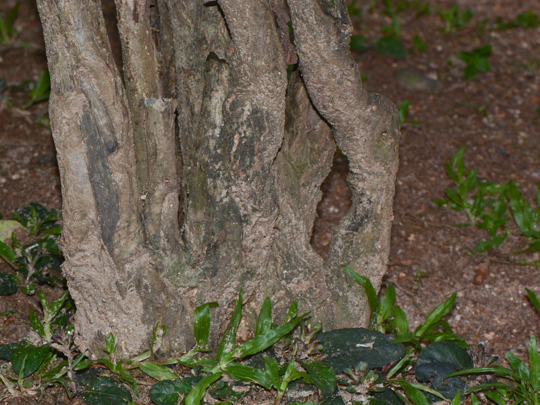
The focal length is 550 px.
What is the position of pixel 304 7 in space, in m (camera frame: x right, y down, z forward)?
(0.13, -0.74, 2.11)

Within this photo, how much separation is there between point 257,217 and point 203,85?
626mm

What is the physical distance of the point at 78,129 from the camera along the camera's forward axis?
2132 mm

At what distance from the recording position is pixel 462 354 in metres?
2.73

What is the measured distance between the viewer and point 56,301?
2649 mm

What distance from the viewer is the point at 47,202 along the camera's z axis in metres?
3.58

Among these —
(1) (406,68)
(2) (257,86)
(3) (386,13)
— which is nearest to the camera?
(2) (257,86)

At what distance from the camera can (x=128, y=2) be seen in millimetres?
2103

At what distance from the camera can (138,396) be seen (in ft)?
7.94

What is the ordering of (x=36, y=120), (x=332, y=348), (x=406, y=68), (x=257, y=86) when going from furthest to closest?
1. (x=406, y=68)
2. (x=36, y=120)
3. (x=332, y=348)
4. (x=257, y=86)

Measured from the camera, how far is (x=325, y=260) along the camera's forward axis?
291 cm

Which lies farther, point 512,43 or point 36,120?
point 512,43

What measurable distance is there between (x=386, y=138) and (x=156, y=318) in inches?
52.7

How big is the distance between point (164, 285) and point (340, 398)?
930 mm

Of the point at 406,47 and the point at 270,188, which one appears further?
the point at 406,47

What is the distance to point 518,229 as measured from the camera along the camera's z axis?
12.4 ft

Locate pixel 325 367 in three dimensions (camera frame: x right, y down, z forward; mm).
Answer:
(251, 741, 2500)

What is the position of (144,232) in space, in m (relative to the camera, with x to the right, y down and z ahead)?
(-0.55, 0.13, 2.43)

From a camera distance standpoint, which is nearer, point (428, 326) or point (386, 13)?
point (428, 326)

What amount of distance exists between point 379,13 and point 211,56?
437 centimetres

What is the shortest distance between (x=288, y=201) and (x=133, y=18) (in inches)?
41.4

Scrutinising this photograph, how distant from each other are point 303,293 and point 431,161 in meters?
2.02

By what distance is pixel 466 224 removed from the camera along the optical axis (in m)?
3.75
